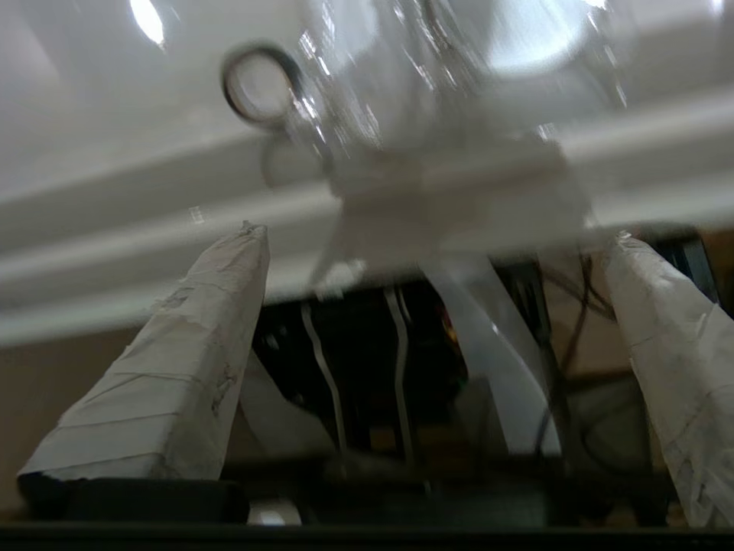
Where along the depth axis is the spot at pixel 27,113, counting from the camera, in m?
About 0.472 m

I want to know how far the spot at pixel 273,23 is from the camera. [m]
About 0.387 m

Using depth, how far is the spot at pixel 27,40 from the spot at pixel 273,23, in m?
About 0.215 m

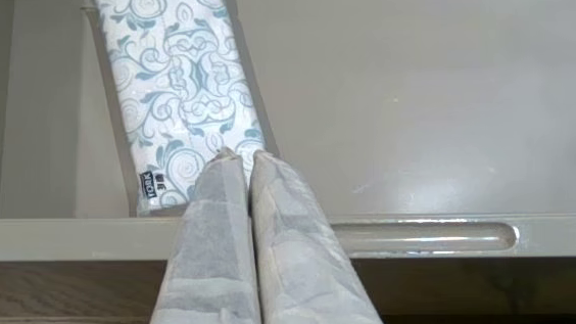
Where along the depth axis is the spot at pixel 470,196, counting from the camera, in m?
About 0.550 m

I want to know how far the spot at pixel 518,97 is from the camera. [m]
About 0.582 m

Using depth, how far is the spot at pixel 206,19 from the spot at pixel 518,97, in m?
About 0.262 m

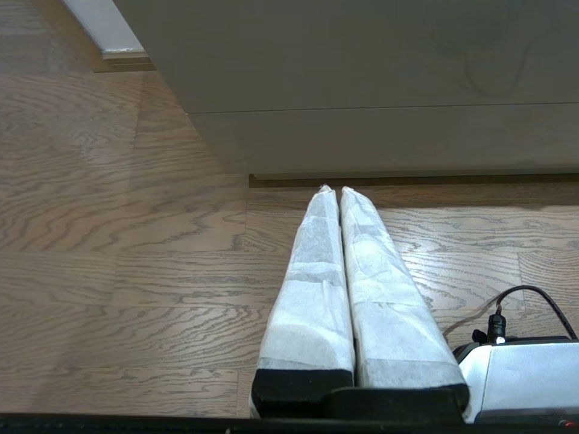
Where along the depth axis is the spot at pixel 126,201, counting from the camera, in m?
About 1.018 m

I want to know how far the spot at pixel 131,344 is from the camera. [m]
About 0.906 m

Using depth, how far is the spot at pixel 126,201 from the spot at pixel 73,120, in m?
About 0.302 m

